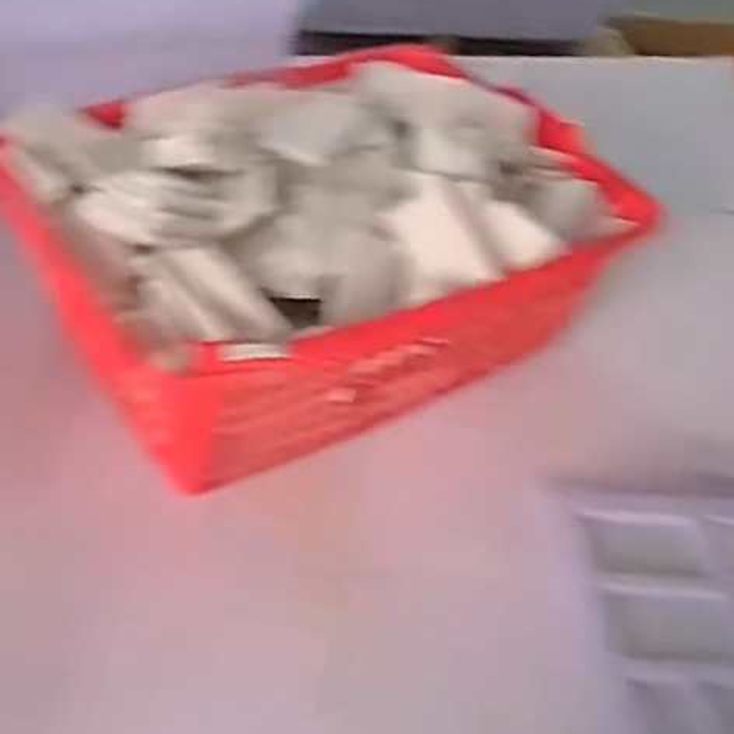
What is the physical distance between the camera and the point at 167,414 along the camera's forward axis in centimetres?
68.1

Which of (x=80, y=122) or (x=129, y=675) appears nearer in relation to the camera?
(x=129, y=675)

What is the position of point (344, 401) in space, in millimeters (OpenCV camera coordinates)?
(-19, 26, 747)

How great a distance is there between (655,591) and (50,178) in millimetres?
579

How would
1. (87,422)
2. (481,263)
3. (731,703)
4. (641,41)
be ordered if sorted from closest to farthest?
(731,703)
(87,422)
(481,263)
(641,41)

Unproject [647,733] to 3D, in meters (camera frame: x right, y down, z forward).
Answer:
(0.178, 0.230, 0.634)

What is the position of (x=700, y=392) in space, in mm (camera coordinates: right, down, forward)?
(340, 23, 969)

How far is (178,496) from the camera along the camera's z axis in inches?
28.25

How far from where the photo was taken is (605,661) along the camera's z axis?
0.662 meters

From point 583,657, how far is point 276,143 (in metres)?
0.451

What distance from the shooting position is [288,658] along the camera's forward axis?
0.709 meters

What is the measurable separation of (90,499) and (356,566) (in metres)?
0.209

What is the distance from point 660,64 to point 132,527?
4.461ft

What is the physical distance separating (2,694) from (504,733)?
340 millimetres

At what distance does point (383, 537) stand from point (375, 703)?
4.60 inches

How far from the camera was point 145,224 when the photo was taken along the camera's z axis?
2.227ft

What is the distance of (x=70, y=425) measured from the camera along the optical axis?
0.679 metres

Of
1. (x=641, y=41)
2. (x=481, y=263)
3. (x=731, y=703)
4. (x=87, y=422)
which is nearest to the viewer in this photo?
(x=731, y=703)

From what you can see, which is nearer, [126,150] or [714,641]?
[714,641]

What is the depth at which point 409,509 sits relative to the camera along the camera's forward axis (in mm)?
750

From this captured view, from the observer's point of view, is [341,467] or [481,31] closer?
[341,467]

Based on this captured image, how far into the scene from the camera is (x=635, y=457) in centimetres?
97.6

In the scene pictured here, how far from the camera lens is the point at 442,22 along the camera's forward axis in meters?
1.929
